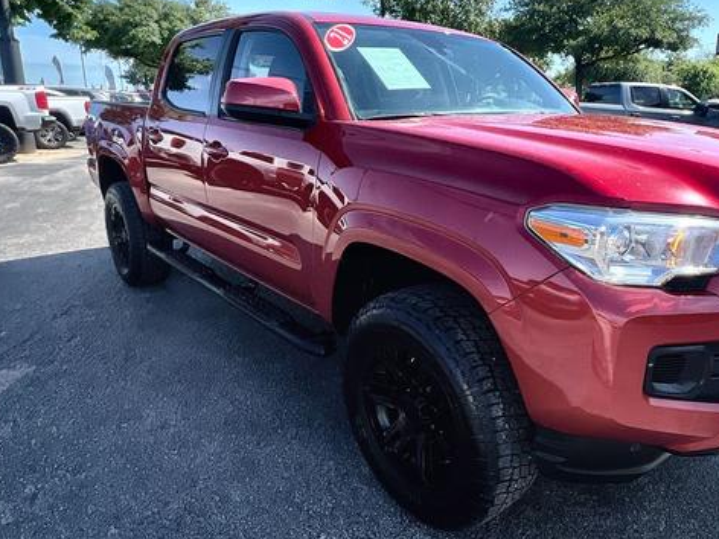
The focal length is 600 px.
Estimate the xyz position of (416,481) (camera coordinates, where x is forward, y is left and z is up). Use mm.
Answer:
(2125, -210, -737)

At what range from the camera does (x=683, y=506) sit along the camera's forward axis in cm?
214

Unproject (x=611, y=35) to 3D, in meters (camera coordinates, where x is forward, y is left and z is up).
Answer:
(21.80, -9.79, 9.09)

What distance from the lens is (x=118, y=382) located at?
3.42m

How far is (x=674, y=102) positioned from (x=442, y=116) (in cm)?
1318

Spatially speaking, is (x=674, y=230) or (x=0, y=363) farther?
(x=0, y=363)

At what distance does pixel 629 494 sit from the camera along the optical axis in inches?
87.9

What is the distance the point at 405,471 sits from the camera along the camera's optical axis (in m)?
2.19

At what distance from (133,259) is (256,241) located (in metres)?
2.03

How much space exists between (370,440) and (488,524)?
0.52 meters

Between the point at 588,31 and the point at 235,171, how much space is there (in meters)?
23.0

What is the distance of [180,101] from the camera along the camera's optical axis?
3.95 meters

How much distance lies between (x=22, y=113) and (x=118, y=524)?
43.8ft

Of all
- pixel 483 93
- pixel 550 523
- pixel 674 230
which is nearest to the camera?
pixel 674 230

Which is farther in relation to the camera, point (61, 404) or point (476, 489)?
point (61, 404)

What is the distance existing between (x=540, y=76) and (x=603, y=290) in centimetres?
225

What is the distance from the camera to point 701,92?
110ft

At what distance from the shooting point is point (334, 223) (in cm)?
235

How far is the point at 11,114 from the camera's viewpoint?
13501mm

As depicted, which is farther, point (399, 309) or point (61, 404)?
point (61, 404)

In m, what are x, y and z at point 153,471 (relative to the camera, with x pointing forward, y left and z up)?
(2.62, 0.81, -0.81)

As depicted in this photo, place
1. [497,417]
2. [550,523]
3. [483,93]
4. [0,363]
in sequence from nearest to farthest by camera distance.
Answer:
[497,417] < [550,523] < [483,93] < [0,363]

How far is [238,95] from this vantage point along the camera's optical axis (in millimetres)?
2437
